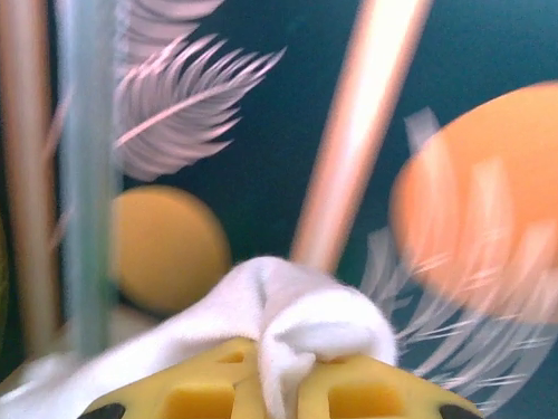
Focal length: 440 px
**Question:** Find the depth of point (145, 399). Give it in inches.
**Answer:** Point (145, 399) is at a depth of 2.6 inches.

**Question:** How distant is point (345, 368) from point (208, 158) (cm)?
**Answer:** The estimated distance from point (345, 368) to point (208, 158) is 38.5 centimetres.

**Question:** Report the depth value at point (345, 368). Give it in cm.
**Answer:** From where the picture was taken, point (345, 368) is about 7.6 centimetres away.

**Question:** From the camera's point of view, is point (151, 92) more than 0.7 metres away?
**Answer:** no

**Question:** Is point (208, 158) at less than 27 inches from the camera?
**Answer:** yes

